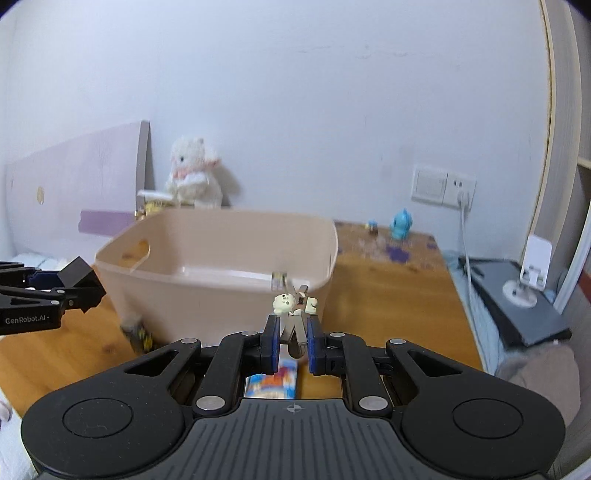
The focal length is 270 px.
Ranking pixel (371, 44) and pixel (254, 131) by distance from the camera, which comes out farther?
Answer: pixel (254, 131)
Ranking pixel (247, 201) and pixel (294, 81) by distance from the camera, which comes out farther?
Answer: pixel (247, 201)
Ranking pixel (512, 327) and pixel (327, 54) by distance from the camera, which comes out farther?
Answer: pixel (327, 54)
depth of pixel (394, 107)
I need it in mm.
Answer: 577 mm
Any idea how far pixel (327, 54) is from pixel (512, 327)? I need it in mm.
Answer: 754 mm
